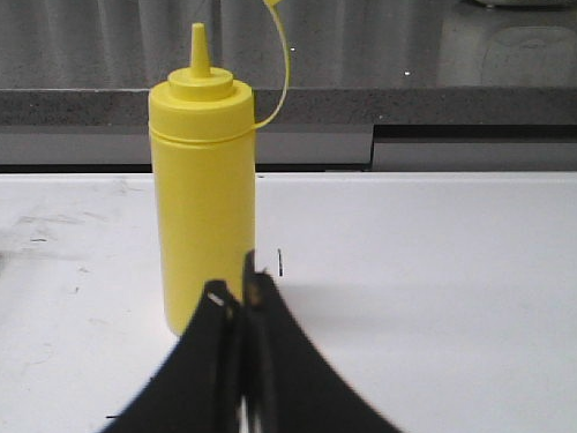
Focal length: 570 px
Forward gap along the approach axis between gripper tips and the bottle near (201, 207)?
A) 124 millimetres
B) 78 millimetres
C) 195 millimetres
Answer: C
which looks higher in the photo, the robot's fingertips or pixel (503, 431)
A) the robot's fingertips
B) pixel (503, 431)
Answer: A
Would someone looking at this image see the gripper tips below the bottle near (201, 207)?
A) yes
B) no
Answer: A
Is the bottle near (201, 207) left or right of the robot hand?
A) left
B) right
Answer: A
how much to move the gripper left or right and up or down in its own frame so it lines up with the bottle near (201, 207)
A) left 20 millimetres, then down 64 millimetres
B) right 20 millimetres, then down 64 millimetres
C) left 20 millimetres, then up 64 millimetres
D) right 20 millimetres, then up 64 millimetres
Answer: A
